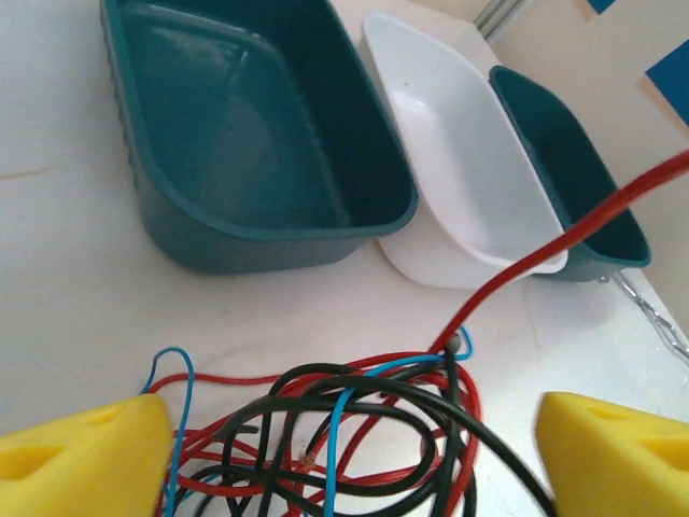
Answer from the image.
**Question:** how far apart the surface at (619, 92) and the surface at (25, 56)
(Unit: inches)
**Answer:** about 27.6 in

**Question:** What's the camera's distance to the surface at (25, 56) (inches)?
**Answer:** about 9.5 in

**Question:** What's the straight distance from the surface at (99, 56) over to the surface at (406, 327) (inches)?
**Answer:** about 10.6 in

